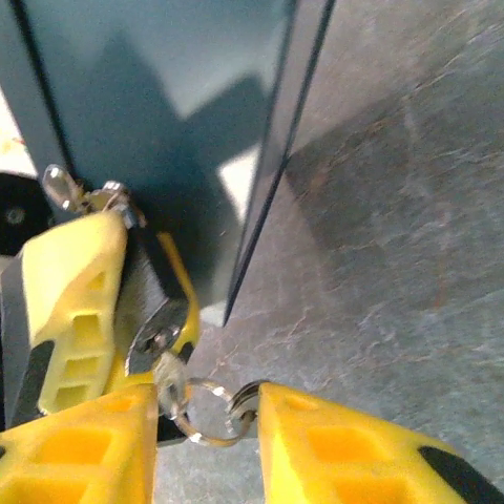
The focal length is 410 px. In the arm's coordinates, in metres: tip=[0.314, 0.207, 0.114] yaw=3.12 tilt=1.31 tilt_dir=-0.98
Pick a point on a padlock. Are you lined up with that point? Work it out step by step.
Padlock: pixel (153, 299)
Where the gripper would land if lowered vertically: (487, 414)
Offset right in the image ≈ -0.004 m
Offset up in the image ≈ 0.024 m
Image right, in the arm's axes = (cos(yaw), sin(yaw)) = (cos(3.12), sin(3.12)) = (-1.000, 0.022)
Image up, in the arm's axes = (-sin(yaw), cos(yaw)) = (-0.022, -1.000)
Move = offset right × image right + offset up × image up = -0.004 × (-1.000, 0.022) + 0.024 × (-0.022, -1.000) = (0.003, -0.024) m
Target = tip + move = (0.314, 0.207) + (0.003, -0.024) = (0.317, 0.183) m
Distance to move = √(0.003² + (-0.024)²) = 0.024 m
Lined up (within 0.02 m)? 0.024 ≥ 0.02, so no
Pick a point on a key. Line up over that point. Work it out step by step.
Key: pixel (170, 383)
Where the gripper would land if lowered vertically: (487, 414)
Offset right in the image ≈ -0.010 m
Offset up in the image ≈ 0.005 m
Image right, in the arm's axes = (cos(yaw), sin(yaw)) = (cos(3.12), sin(3.12)) = (-1.000, 0.022)
Image up, in the arm's axes = (-sin(yaw), cos(yaw)) = (-0.022, -1.000)
Move = offset right × image right + offset up × image up = -0.010 × (-1.000, 0.022) + 0.005 × (-0.022, -1.000) = (0.010, -0.005) m
Target = tip + move = (0.314, 0.207) + (0.010, -0.005) = (0.324, 0.202) m
Distance to move = √(0.010² + (-0.005)²) = 0.011 m
Lined up already (within 0.02 m)? 0.011 < 0.02, so yes
